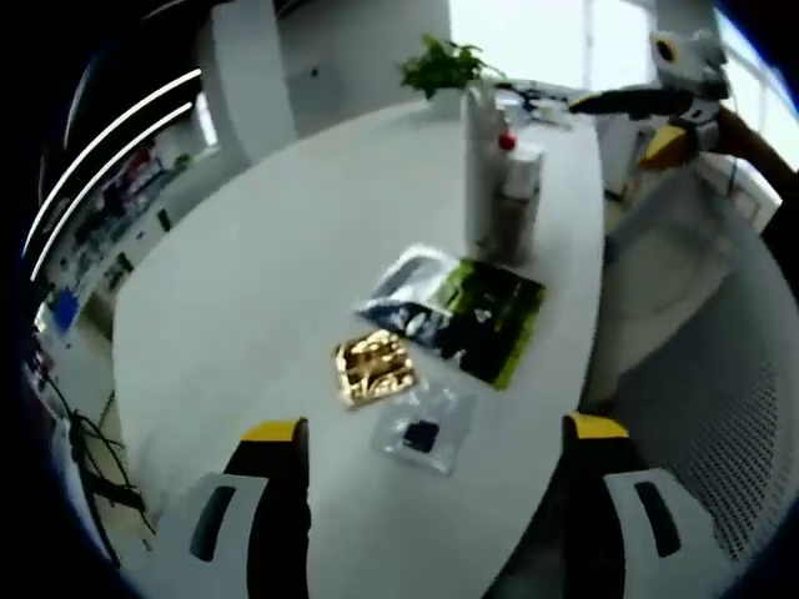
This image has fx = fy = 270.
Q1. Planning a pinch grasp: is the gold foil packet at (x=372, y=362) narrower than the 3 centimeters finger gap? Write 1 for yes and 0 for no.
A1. 0

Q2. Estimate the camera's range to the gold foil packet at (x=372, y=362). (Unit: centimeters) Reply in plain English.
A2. Its depth is about 21.4 centimeters.

